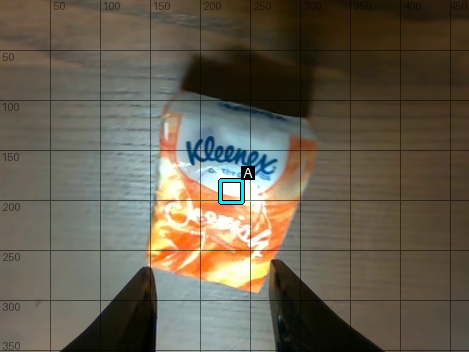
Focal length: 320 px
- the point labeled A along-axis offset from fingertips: 2.6 cm.
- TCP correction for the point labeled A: Right 0.9 cm; up 2.0 cm.
